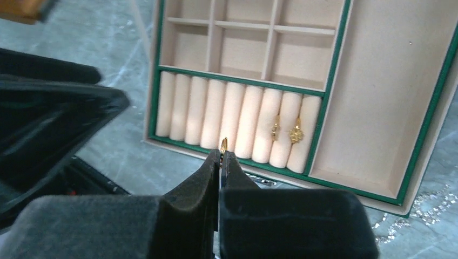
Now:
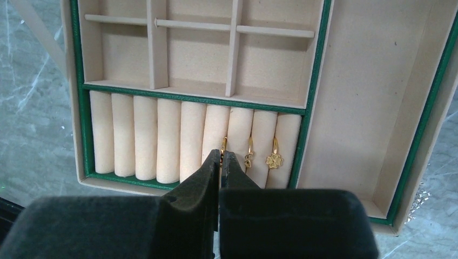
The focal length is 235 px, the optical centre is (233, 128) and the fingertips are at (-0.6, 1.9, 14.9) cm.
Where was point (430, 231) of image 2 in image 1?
out of view
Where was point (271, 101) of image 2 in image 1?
[297, 85]
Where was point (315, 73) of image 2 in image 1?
[333, 63]
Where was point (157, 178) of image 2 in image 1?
[201, 143]
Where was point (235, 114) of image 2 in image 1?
[267, 94]
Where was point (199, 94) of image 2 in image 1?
[240, 76]
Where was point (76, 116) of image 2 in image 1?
[150, 89]
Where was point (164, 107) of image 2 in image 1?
[214, 86]
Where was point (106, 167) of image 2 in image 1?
[164, 131]
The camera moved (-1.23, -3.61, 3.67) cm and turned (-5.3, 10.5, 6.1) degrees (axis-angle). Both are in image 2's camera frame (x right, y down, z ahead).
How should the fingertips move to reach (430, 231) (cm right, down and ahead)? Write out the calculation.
Match in image 1: out of view, so can't triangulate
Estimated depth ≈ 21.2 cm
Right of the camera ≈ 18.0 cm
Down from the camera ≈ 9.4 cm
From the fingertips = (right, down, depth) - fingertips = (18.0, 9.4, 21.2) - (-0.6, 1.9, 14.9) = (18.6, 7.5, 6.3) cm
Is that point where the fingertips would close? no
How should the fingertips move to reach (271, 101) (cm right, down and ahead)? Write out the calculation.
Match in image 1: (297, 85)
Lens distortion: small
With the camera's turn undone = (297, 85) rotated by (5.3, -10.5, -6.1) degrees = (247, 59)
Parallax in y = 59 - 101 = -42 px
Pixels from centre = 59 - 128 = -69 px
Depth = (focal length * move down - pixels from centre * move ahead) / parallax = (235 * (-3.61) - (-69) * 3.67) / (-42) = (-848.35 - (-253.23)) / (-42) = -595.12 / (-42) = 14.2 cm
Right of the camera = (x - centre x) * depth / focal length = (271 - 233) * 14.2 / 235 = 2.3 cm
Down from the camera = (y - centre y) * depth / focal length = (101 - 128) * 14.2 / 235 = -1.6 cm
From the fingertips = (right, down, depth) - fingertips = (2.3, -1.6, 14.2) - (-0.6, 1.9, 14.9) = (2.9, -3.5, -0.7) cm
Is that point where the fingertips would close? no
